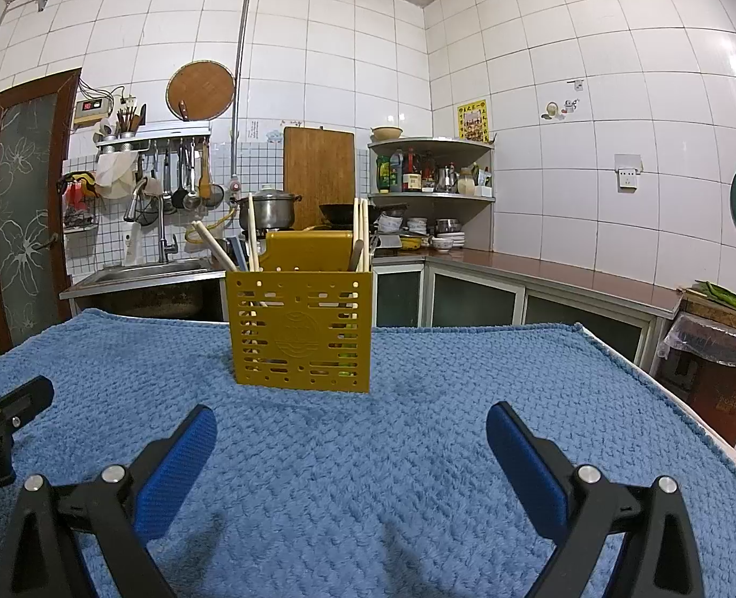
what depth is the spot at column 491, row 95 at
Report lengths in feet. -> 5.3 feet
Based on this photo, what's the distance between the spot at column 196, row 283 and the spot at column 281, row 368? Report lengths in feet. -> 3.1 feet
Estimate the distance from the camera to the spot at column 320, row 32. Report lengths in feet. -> 5.0 feet
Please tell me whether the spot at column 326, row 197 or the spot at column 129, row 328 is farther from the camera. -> the spot at column 326, row 197
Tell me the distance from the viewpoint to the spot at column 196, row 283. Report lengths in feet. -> 3.6 feet
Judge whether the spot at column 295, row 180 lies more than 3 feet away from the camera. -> yes
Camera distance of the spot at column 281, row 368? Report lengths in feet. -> 1.1 feet
